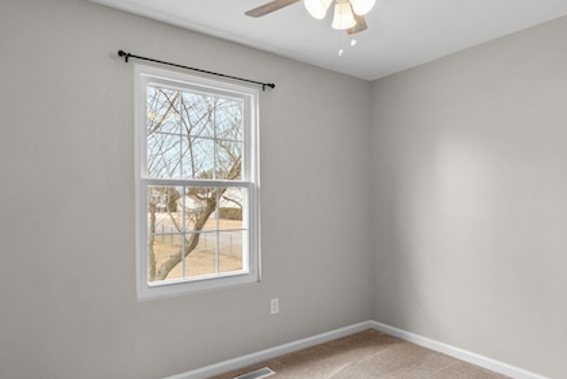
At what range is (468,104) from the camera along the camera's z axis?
3.26 m

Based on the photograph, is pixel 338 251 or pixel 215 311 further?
pixel 338 251

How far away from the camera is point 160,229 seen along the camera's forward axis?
3006 millimetres

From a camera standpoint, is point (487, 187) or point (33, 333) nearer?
point (33, 333)

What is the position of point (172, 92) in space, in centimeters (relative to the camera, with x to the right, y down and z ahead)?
(-78, -69, 309)

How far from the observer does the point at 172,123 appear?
3.09m

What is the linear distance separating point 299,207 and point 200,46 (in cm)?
149

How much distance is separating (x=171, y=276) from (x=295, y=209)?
3.80 ft

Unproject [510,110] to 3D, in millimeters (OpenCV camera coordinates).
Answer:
(1658, -575, 2973)

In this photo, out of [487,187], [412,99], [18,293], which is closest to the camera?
[18,293]

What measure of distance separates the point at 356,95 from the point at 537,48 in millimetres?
1634

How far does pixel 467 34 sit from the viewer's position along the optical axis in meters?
3.02

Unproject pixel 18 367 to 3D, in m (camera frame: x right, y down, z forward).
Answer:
(-1.46, 0.99, 2.43)

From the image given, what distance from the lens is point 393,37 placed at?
310 centimetres

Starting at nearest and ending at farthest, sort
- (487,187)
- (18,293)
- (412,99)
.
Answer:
(18,293)
(487,187)
(412,99)

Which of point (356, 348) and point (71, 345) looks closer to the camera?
point (71, 345)

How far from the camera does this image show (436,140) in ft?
11.5

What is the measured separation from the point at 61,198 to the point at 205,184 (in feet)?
3.09

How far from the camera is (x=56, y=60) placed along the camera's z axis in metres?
2.60

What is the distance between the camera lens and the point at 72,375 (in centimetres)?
258

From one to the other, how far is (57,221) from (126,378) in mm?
1093

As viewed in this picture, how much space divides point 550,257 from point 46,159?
3.24 meters

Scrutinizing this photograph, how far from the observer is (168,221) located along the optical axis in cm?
304
